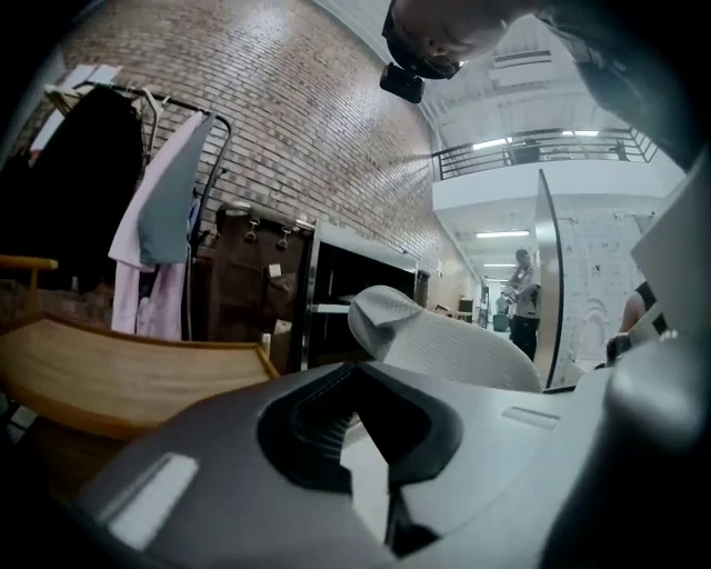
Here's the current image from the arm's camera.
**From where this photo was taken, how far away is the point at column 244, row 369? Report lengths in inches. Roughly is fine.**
11 inches.

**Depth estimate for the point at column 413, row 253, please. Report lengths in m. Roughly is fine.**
2.18 metres or so.

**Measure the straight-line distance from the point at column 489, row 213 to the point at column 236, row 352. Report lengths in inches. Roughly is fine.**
Just about 149 inches.

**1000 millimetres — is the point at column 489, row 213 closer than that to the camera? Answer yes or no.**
No

